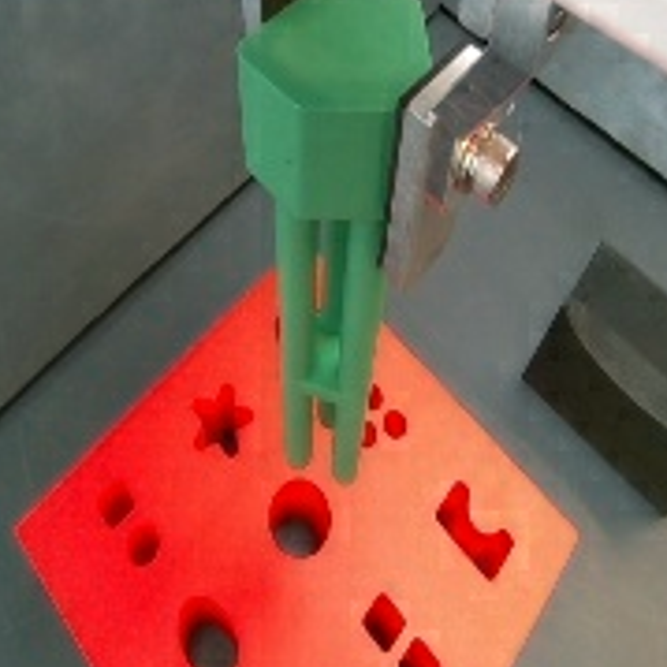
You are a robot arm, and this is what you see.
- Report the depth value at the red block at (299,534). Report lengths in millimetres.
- 374 millimetres
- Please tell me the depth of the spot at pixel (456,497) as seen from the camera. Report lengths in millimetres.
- 364 millimetres
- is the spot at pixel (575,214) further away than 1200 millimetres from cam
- nope
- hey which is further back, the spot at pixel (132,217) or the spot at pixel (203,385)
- the spot at pixel (132,217)
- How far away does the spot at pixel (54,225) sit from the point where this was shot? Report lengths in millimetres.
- 396 millimetres
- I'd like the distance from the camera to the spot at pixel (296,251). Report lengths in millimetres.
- 162 millimetres
